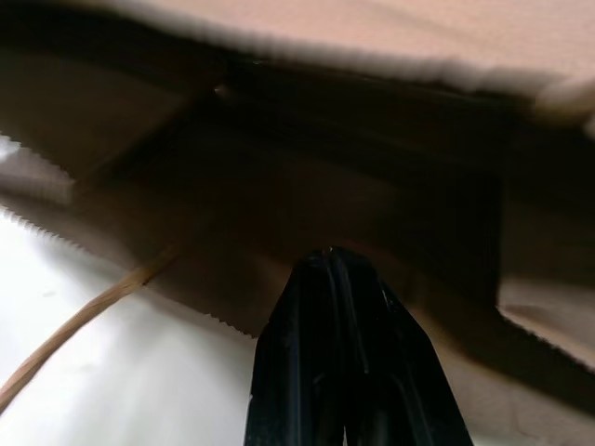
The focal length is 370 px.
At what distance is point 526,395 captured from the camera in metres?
0.083

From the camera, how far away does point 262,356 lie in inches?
2.65

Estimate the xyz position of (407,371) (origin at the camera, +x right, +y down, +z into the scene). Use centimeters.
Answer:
(1.9, 2.5, 6.0)

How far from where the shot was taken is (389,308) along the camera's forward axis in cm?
6.9

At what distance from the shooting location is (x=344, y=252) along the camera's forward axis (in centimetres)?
8.3

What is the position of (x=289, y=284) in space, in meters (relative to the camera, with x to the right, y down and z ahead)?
(0.000, 0.013, 0.078)

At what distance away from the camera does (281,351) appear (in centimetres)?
6.3

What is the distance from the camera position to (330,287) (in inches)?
2.86

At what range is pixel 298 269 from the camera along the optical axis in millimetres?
80

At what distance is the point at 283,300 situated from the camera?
0.247ft

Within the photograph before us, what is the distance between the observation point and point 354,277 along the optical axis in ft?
0.244

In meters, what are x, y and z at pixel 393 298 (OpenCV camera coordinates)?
(0.021, 0.016, 0.073)
